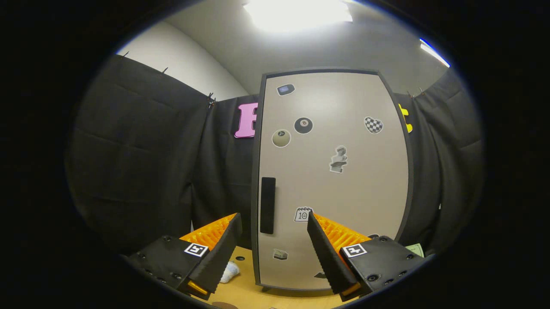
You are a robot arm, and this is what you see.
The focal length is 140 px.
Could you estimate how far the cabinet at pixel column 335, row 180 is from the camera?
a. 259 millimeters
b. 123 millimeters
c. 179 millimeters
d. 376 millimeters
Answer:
a. 259 millimeters
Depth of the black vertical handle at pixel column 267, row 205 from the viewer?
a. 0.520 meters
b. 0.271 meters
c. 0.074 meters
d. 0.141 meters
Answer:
b. 0.271 meters
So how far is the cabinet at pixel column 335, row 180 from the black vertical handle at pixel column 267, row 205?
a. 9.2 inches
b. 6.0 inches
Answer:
b. 6.0 inches
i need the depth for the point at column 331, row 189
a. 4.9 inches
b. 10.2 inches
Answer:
b. 10.2 inches
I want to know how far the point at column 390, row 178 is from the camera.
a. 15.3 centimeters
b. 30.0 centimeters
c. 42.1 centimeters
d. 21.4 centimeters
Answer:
d. 21.4 centimeters
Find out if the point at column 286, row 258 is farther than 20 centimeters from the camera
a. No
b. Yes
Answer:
b. Yes
